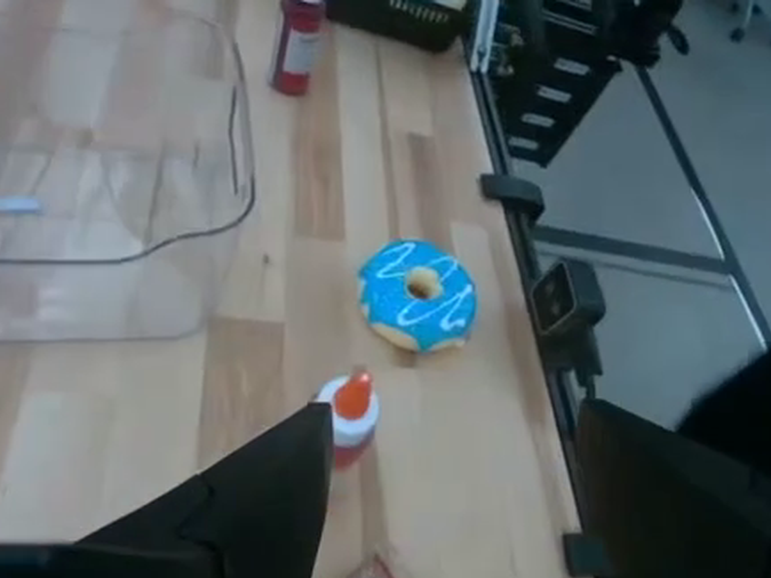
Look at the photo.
Q: Determine whether the gripper is lined up with the donut to a tolerance of 3 centimeters.
A: no
Q: What's the range from the camera to the donut? Measure in cm.
A: 40.2 centimeters
